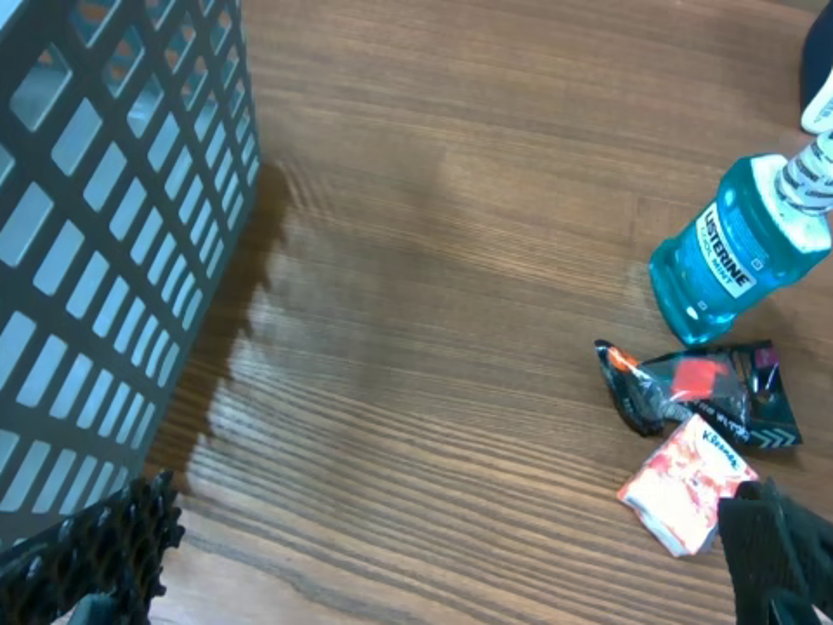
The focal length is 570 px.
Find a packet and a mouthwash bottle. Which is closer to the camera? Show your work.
Packet: pixel (717, 382), depth ≈ 37.7 cm
Mouthwash bottle: pixel (748, 249), depth ≈ 32.0 cm
Depths: 32.0 < 37.7
Closer to the camera: mouthwash bottle
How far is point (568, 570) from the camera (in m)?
0.348
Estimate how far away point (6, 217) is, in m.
0.170
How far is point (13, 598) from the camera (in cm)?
6.4
